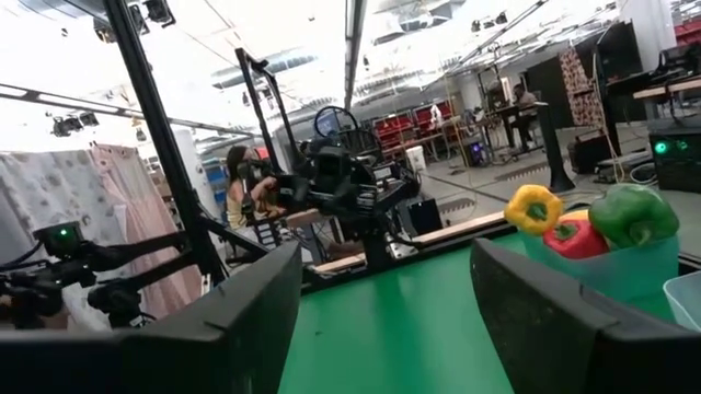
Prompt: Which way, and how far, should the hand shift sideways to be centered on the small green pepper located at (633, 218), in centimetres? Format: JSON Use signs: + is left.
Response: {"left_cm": -31.5}

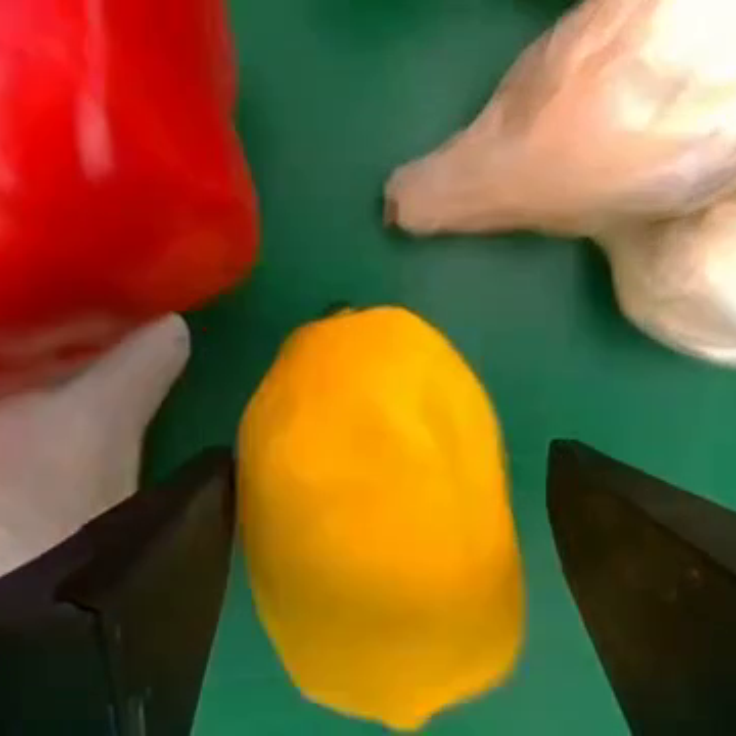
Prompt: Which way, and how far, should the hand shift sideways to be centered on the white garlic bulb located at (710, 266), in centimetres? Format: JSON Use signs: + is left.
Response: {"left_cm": -5.3}

